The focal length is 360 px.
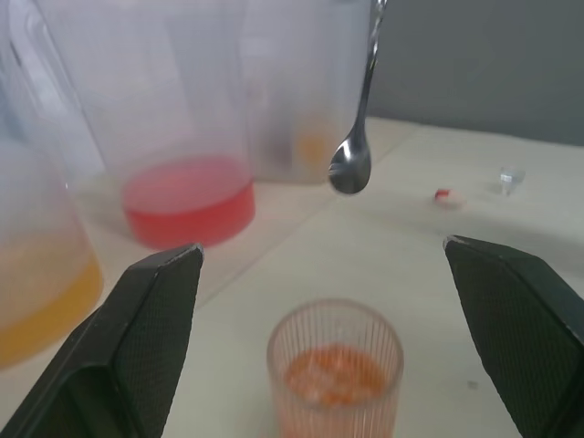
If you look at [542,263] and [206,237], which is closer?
[542,263]

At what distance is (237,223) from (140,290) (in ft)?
1.202

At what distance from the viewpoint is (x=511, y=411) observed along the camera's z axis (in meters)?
0.073

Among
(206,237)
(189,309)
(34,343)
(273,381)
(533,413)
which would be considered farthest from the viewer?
(206,237)

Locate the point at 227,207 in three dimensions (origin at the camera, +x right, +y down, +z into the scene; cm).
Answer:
(-7.5, -1.0, 41.5)

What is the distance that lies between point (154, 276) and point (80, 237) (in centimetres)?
34.7

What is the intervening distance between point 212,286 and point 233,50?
263 millimetres

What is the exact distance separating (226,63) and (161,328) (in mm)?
373

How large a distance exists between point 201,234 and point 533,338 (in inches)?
14.69

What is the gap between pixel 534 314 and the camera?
0.214ft

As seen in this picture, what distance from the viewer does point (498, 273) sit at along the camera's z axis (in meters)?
0.076

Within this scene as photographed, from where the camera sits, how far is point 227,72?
15.50 inches

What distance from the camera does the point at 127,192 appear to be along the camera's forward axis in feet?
1.266

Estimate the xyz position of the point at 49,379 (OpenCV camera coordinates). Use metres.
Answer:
(-0.038, 0.025, 0.055)

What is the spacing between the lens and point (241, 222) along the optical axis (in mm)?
439

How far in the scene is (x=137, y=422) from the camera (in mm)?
62

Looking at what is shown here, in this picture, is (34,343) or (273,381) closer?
(273,381)

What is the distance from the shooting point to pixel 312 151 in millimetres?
497

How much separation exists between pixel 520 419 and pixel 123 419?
74mm

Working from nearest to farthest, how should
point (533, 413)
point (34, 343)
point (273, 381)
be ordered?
point (533, 413)
point (273, 381)
point (34, 343)

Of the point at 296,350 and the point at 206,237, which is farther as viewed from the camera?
the point at 206,237

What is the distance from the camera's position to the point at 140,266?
76 mm

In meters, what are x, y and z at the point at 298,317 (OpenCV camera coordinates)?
(0.003, 0.058, 0.208)
